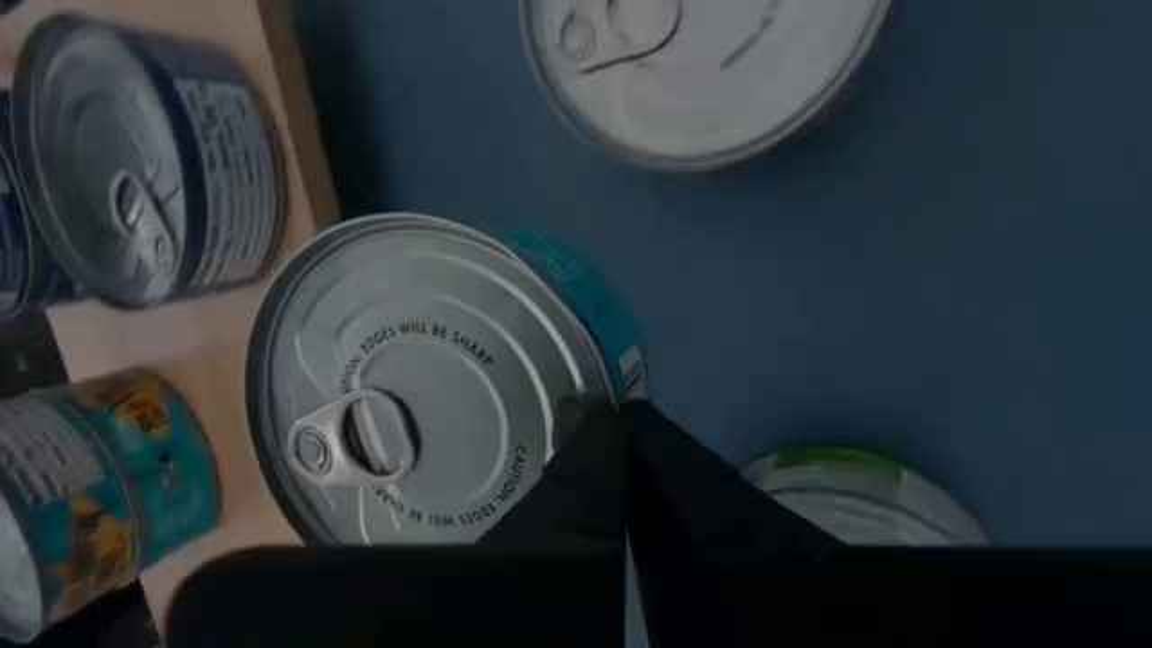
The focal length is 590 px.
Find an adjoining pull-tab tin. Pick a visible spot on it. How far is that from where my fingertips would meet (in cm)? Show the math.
Where the fingertips would meet: pixel (633, 431), depth ≈ 11.0 cm
Adjoining pull-tab tin: pixel (337, 456), depth ≈ 11.9 cm
Ahead = object depth - fingertip depth = 11.9 - 11.0 = 0.9 cm
Right of the fingertips ≈ -6.0 cm
Down from the fingertips ≈ 0.7 cm
Straight-line distance = sqrt(ahead^2 + right^2 + down^2) = sqrt(0.9^2 + (-6.0)^2 + 0.7^2) = 6.1 cm
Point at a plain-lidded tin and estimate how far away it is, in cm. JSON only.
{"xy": [438, 324], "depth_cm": 11.1}
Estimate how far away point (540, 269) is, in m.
0.105
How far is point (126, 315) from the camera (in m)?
0.244
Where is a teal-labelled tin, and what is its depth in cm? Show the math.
Location: (137, 413)
Edge pixels: (112, 377), (191, 539)
Apparent size = sqrt((191 - 112)^2 + (539 - 377)^2) = 180 px
Actual size ≈ 7.3 cm
Depth = focal length * actual size / apparent size = 590 * 7.3 / 180 = 23.9 cm
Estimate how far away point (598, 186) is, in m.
0.185
